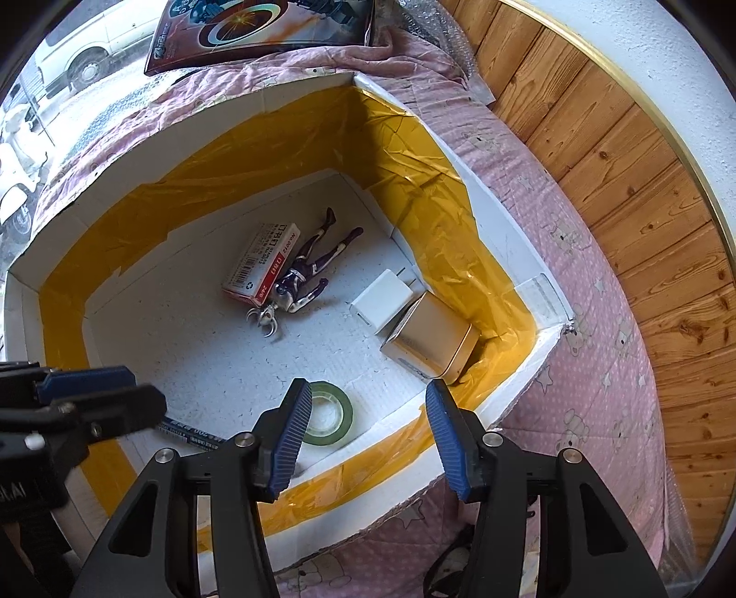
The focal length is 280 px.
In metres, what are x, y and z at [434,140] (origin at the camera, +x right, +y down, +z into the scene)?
(0.040, -0.102, 0.143)

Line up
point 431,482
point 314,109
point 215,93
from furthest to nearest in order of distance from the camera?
point 215,93 → point 314,109 → point 431,482

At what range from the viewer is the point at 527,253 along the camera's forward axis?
5.24 inches

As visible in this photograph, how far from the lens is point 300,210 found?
241 mm

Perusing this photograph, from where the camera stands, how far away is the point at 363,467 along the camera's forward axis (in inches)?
5.53

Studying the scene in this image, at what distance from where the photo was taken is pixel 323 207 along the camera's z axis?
9.64 inches

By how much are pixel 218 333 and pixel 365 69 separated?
443 mm

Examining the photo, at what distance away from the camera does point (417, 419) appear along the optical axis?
0.563 feet

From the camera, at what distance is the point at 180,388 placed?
0.18 metres

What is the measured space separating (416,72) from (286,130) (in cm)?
35.8

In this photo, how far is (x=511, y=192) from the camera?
0.31m

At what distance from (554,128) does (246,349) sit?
51.4 cm

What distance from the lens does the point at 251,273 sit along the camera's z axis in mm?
196

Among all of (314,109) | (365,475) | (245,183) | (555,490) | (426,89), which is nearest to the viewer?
(555,490)

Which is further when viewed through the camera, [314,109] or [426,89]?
[426,89]

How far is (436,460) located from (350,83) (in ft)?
0.79

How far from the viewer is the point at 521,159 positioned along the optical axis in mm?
338

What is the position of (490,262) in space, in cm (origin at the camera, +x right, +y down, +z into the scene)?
(7.6, -3.0, 16.3)

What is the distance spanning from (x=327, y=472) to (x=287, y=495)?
3.1 cm

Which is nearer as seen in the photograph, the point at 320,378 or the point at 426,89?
the point at 320,378

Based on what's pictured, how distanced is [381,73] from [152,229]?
41.3 cm

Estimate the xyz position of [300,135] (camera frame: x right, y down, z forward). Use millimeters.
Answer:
(-54, -141, 190)

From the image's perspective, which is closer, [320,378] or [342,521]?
[342,521]
